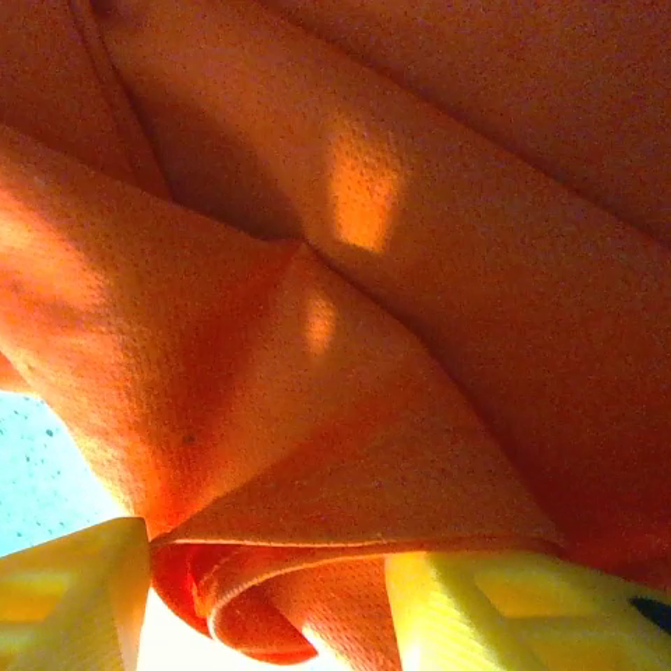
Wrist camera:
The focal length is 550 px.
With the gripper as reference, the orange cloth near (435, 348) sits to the right.
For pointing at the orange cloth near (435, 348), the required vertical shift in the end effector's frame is up.
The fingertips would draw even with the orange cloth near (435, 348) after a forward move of 15 millimetres.
